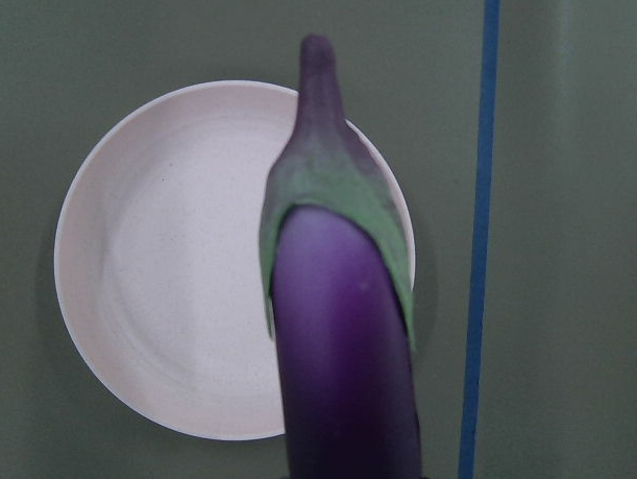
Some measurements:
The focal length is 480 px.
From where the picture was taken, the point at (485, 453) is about 0.311 meters away.
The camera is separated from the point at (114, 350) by 0.271 meters.
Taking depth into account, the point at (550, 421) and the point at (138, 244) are 0.286 meters apart.
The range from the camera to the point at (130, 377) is 0.268 meters.
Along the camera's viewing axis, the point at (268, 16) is 0.306 meters out.
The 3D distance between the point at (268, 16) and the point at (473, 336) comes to 0.242 meters.
